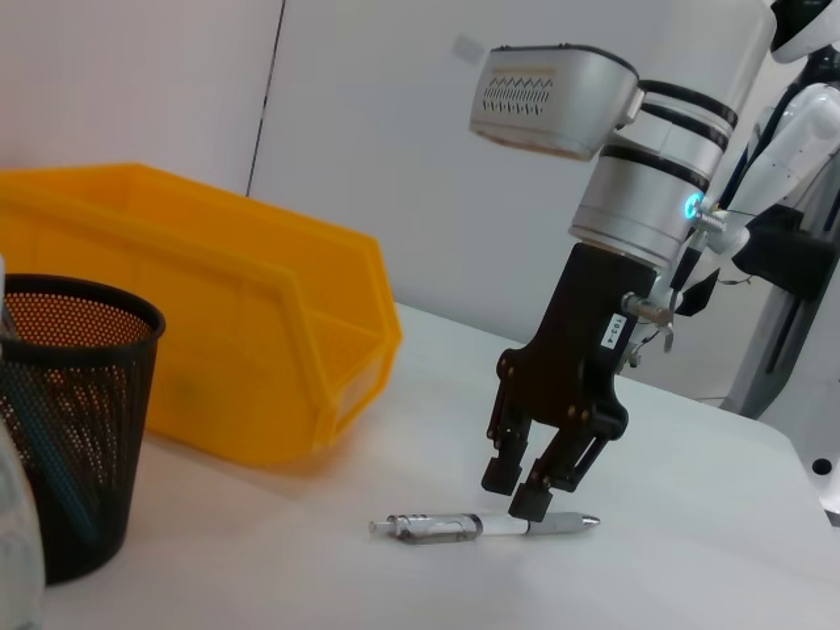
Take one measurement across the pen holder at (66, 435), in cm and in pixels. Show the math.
True span ≈ 12.3 cm
Opposite edges: (48, 584), (88, 281)
Span in pixels = sqrt((88 - 48)^2 + (584 - 281)^2) = 306 px
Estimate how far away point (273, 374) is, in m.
0.406
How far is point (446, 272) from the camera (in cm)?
84.0
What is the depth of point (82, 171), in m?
0.494
